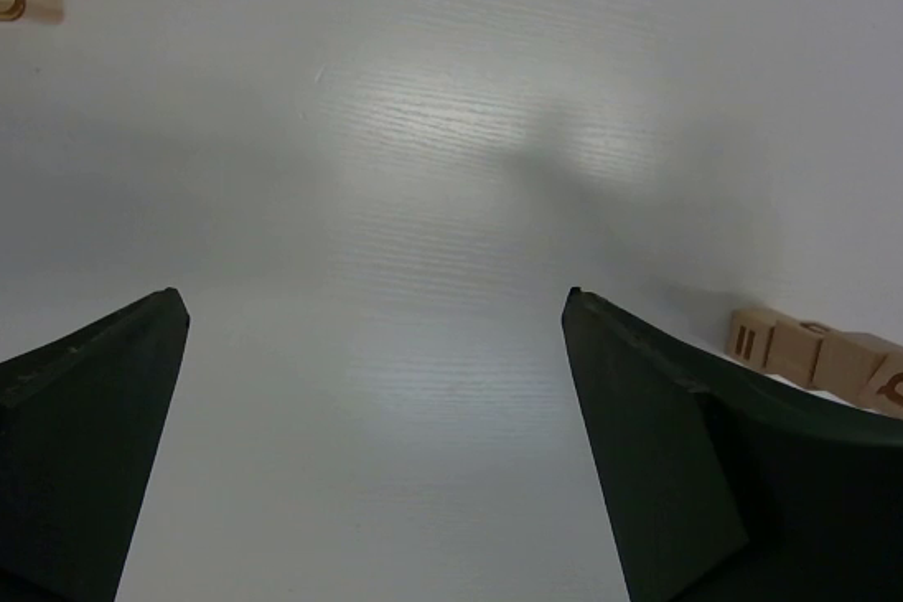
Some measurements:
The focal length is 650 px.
- Is the plain wood block @ (750, 322) positioned to the left or right of the gripper in this frame?
- right
- Could you tell me how far to the left or right the tan cube @ (849, 355) is from the fingers?
- 0.233m to the right
- What depth would a depth sensor at the camera report for the tan cube @ (849, 355)?
- ~0.321m
